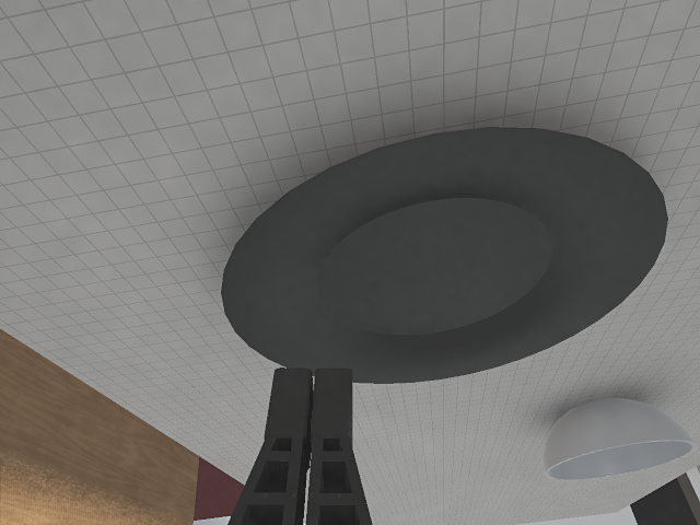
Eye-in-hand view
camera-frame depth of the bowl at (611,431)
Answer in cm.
33.9 cm.

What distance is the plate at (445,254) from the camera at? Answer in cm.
20.1 cm.

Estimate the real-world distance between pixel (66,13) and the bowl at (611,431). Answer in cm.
37.8 cm.

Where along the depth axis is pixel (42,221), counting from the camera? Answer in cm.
17.1 cm.

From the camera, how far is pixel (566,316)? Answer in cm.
23.7 cm.

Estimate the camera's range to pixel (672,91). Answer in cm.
15.0 cm.

